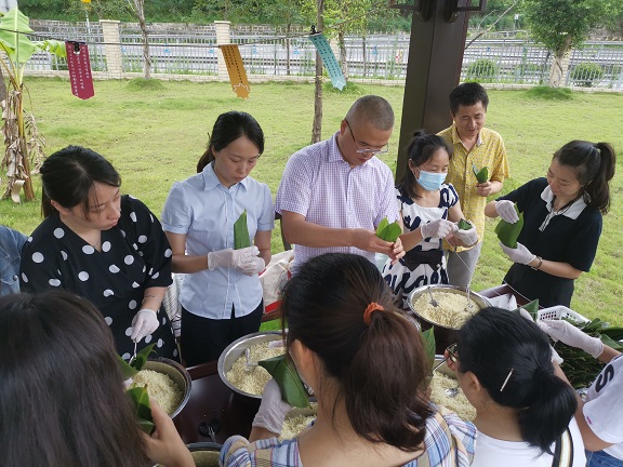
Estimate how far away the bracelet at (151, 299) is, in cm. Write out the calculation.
Opposite edges: (144, 299), (160, 306)
Actual size: about 5.0 cm
Size in pixels = sqrt((160 - 144)^2 + (306 - 299)^2) = 17 px
Focal length: about 490 px
Distance = focal length * actual size / size in pixels = 490 * 5.0 / 17 = 144.1 cm
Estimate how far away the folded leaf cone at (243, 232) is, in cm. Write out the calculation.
Opposite edges: (242, 212), (247, 247)
Actual size: about 11.9 cm
Size in pixels = sqrt((247 - 242)^2 + (247 - 212)^2) = 35 px
Distance = focal length * actual size / size in pixels = 490 * 11.9 / 35 = 166.6 cm
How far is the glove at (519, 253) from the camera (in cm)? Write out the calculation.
Opposite edges: (500, 241), (525, 265)
Actual size: about 14.1 cm
Size in pixels = sqrt((525 - 500)^2 + (265 - 241)^2) = 35 px
Distance = focal length * actual size / size in pixels = 490 * 14.1 / 35 = 197.4 cm
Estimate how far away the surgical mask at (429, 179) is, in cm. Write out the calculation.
Opposite edges: (416, 179), (445, 179)
Actual size: about 12.7 cm
Size in pixels = 445 - 416 = 29 px
Distance = focal length * actual size / size in pixels = 490 * 12.7 / 29 = 214.6 cm
